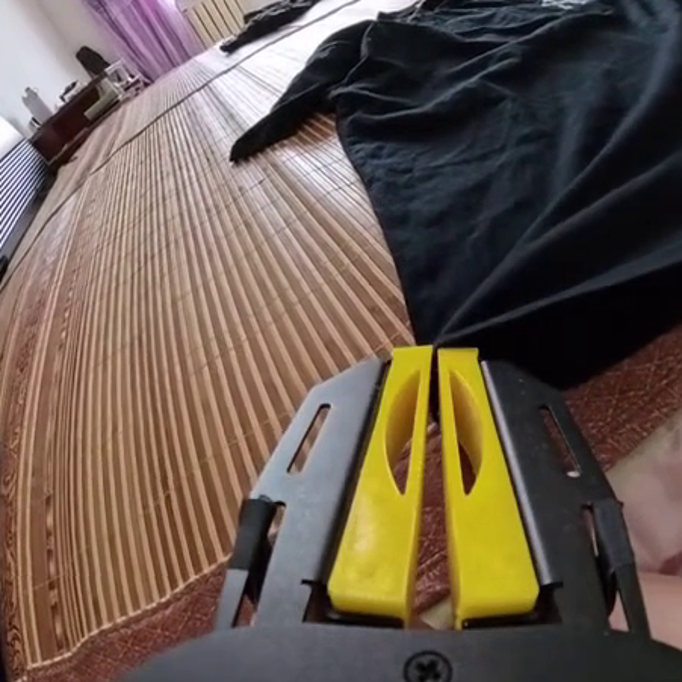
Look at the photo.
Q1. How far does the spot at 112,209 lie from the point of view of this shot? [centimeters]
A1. 77.4 cm

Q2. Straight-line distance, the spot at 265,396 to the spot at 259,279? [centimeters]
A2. 13.4 cm

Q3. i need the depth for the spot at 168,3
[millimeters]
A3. 3624 mm

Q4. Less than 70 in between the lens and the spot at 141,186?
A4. yes

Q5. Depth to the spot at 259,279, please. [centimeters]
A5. 39.2 cm

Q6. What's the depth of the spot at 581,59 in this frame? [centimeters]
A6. 37.6 cm

